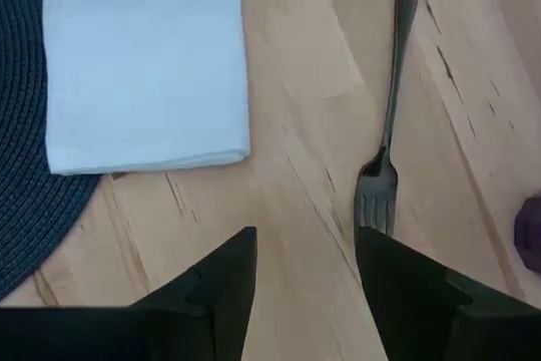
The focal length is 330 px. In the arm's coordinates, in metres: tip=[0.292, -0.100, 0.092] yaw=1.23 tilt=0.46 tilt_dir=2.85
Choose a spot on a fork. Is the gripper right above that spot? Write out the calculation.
Fork: at (386, 165)
Going straight down, the gripper lands at: (294, 226)
Offset right in the picture ≈ 0.059 m
Offset up in the picture ≈ 0.039 m
Picture right, in the arm's axes = (cos(yaw), sin(yaw)) = (cos(1.23), sin(1.23)) = (0.334, 0.942)
Picture up, in the arm's axes = (-sin(yaw), cos(yaw)) = (-0.942, 0.334)
Move = offset right × picture right + offset up × picture up = 0.059 × (0.334, 0.942) + 0.039 × (-0.942, 0.334) = (-0.017, 0.069) m
Target = tip + move = (0.292, -0.100) + (-0.017, 0.069) = (0.275, -0.031) m
Length of the move = √((-0.017)² + 0.069²) = 0.071 m
Lined up (within 0.02 m)? 0.071 ≥ 0.02, so no
